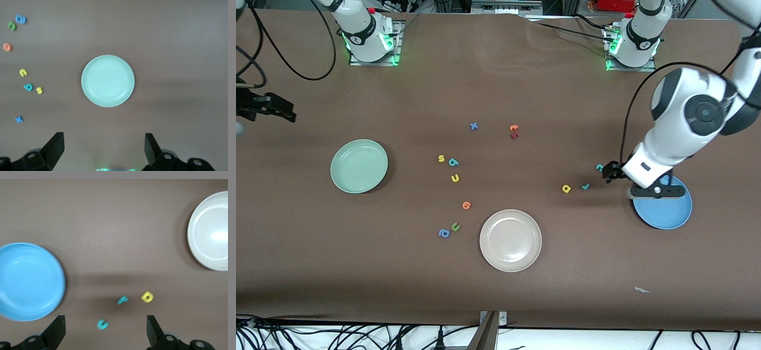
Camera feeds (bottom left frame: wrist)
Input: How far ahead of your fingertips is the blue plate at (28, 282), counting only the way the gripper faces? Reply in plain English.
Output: About 8 inches.
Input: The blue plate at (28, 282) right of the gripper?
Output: no
